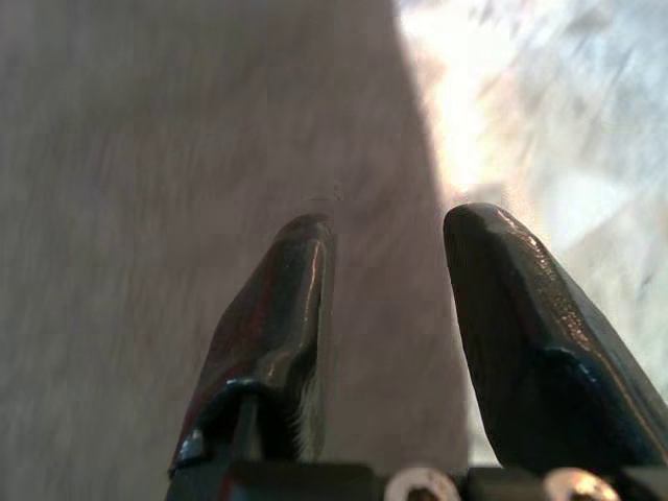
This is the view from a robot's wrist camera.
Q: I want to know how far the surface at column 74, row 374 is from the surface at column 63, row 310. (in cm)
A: approx. 2.3 centimeters
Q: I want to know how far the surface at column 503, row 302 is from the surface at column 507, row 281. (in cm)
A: approx. 0.3 centimeters
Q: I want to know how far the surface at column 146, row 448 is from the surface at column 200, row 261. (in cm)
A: approx. 6.5 centimeters
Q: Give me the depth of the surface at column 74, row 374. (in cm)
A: approx. 14.2 centimeters
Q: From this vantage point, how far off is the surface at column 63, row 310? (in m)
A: approx. 0.150 meters
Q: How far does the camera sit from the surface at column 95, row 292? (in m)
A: approx. 0.152 meters
